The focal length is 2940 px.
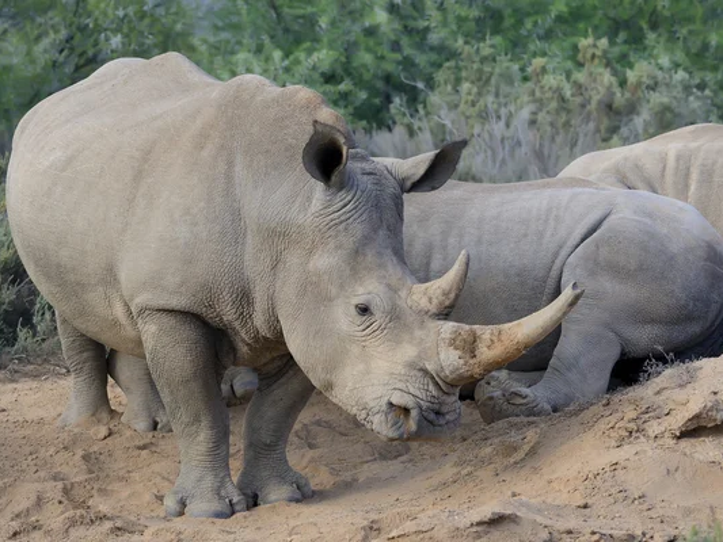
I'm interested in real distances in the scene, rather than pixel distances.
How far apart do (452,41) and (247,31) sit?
87.4 inches

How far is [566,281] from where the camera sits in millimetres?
14848

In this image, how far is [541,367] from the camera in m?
15.5

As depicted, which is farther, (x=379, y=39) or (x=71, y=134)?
(x=379, y=39)

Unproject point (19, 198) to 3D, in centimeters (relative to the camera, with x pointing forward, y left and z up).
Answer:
(1442, 168, 36)

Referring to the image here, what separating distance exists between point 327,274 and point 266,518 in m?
1.21

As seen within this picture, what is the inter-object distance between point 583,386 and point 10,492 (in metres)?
3.02

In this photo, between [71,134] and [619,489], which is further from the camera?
[71,134]

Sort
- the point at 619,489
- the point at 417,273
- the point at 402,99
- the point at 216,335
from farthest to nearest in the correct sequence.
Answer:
the point at 402,99, the point at 417,273, the point at 216,335, the point at 619,489

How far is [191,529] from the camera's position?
452 inches

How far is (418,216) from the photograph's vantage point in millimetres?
15962

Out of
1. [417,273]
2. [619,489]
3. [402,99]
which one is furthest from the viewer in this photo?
[402,99]

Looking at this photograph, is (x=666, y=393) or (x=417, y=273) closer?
(x=666, y=393)

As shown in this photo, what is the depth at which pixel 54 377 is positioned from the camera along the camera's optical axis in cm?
1859

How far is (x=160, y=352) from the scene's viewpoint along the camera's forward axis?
12567mm

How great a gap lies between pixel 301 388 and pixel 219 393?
1.89ft

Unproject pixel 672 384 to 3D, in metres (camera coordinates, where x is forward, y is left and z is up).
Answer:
(12.36, -1.31, -0.48)

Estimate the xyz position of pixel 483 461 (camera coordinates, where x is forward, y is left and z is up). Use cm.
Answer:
(1263, -52, -82)

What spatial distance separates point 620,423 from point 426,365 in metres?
1.19

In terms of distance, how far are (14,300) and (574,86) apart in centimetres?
922

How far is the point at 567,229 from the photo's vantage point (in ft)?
50.2

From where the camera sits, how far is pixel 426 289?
11.4m

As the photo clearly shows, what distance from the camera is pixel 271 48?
30.3 m
